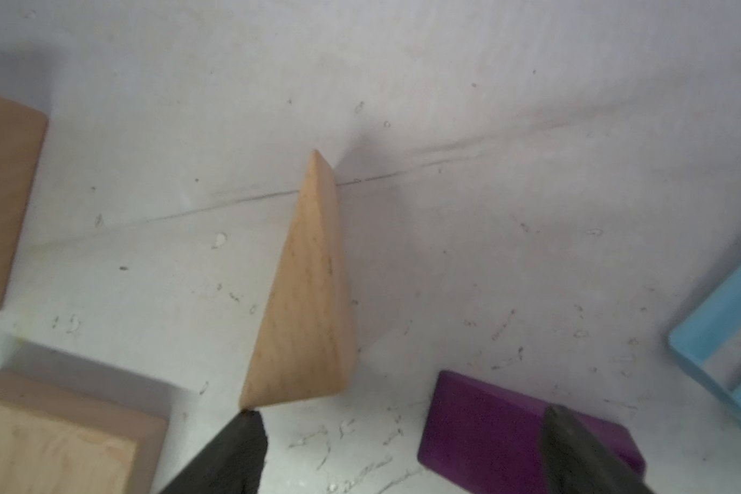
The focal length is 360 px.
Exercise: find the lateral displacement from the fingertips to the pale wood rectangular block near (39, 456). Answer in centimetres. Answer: 10.4 centimetres to the left
